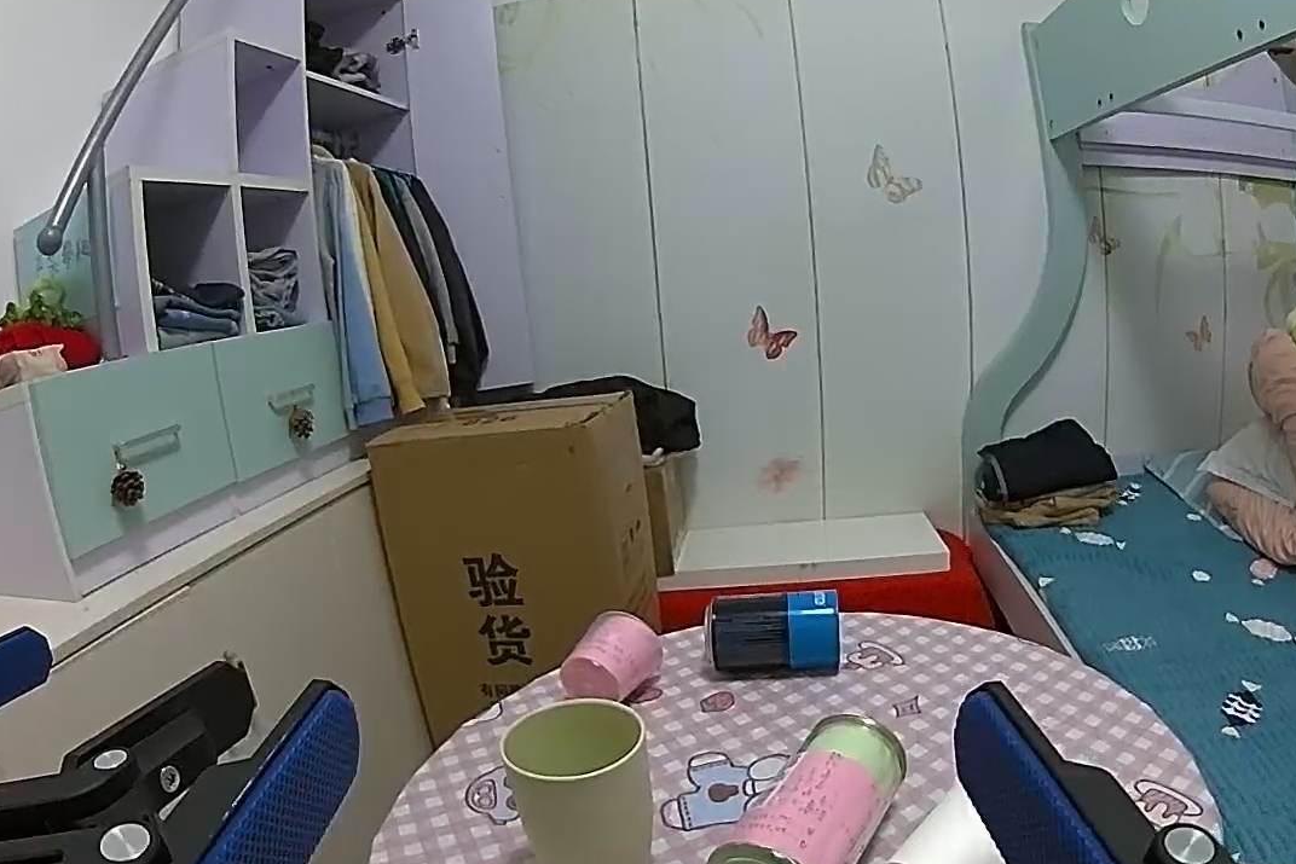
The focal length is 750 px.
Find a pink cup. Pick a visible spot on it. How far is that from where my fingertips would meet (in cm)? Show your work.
Where the fingertips would meet: at (654, 687), depth ≈ 12.9 cm
Pink cup: at (622, 651), depth ≈ 58.7 cm
Forward = object depth − fingertip depth = 58.7 − 12.9 = 45.8 cm
Right of the fingertips ≈ -2.2 cm
Down from the fingertips ≈ 10.0 cm
Straight-line distance = √(forward² + right² + down²) = √(45.8² + (-2.2)² + 10.0²) = 46.9 cm
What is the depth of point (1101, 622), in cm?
109.1
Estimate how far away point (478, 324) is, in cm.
178.0
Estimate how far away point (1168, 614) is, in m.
1.066
